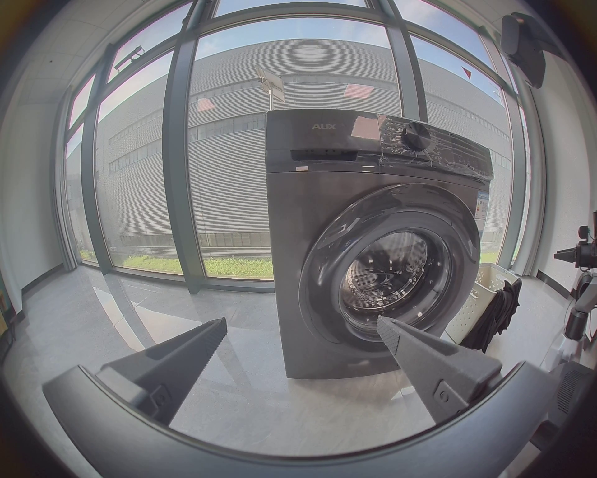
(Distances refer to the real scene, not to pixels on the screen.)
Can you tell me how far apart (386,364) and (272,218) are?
2.046 feet

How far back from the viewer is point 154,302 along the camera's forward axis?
84.3 centimetres

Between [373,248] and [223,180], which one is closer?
[373,248]

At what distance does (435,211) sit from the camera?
0.251 meters

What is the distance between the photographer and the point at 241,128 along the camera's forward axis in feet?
2.558

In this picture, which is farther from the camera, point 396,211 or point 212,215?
point 212,215

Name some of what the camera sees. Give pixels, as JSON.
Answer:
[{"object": "curved grey arc-shaped guard", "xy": [299, 459]}]

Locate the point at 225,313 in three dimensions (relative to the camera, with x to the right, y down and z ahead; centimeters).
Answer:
(-40.9, 42.5, 83.0)

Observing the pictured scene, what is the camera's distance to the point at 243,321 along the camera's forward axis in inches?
30.94

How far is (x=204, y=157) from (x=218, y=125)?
211 mm

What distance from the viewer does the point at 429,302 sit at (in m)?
0.346

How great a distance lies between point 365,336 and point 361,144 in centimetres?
43.3

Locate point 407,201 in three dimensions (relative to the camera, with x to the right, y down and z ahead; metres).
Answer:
(0.195, -0.068, 0.250)

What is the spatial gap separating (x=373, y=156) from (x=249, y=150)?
0.783m

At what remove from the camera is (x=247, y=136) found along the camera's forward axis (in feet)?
2.609

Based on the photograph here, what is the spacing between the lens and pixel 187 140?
80.3 cm

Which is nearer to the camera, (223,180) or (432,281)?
(432,281)

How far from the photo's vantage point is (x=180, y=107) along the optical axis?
0.681 metres
